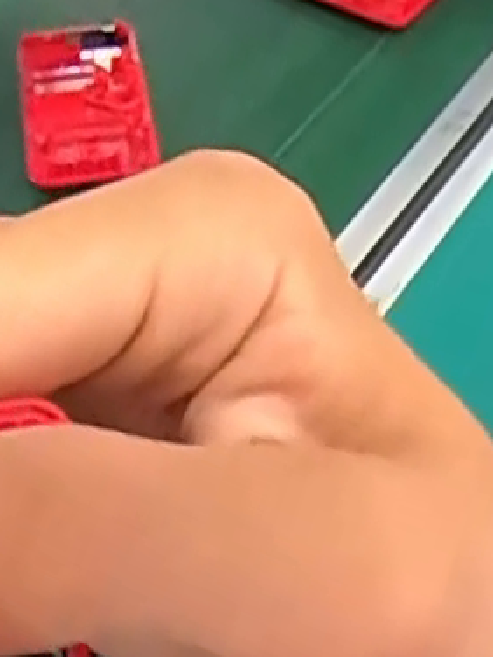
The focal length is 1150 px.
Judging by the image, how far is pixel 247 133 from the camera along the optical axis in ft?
2.23

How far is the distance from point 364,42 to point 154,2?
129mm

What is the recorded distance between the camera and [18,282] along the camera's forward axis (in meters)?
0.13

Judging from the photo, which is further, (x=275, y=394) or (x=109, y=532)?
(x=275, y=394)

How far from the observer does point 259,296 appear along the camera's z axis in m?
0.14

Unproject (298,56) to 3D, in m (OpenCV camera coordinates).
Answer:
(0.027, -0.148, 0.650)

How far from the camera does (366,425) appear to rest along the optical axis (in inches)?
5.70

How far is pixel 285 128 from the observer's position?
26.40 inches

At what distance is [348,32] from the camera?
24.82 inches

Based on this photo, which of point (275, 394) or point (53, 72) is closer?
point (275, 394)

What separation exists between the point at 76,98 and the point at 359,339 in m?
0.46

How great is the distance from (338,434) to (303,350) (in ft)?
0.04

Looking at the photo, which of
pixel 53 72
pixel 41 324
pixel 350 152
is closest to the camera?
pixel 41 324

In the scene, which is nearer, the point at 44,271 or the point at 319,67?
the point at 44,271

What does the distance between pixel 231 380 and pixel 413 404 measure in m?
0.02

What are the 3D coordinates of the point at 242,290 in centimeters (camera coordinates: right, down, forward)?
(-0.1, -0.5, 14.3)

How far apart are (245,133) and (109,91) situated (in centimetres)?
11.9

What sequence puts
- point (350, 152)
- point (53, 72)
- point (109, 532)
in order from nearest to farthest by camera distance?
point (109, 532), point (53, 72), point (350, 152)

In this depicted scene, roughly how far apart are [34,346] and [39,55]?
1.647 ft

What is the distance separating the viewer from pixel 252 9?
25.76 inches

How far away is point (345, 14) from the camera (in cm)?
62.9

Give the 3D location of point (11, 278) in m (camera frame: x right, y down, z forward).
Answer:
(-0.027, -0.006, 0.131)

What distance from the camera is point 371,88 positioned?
2.101 feet
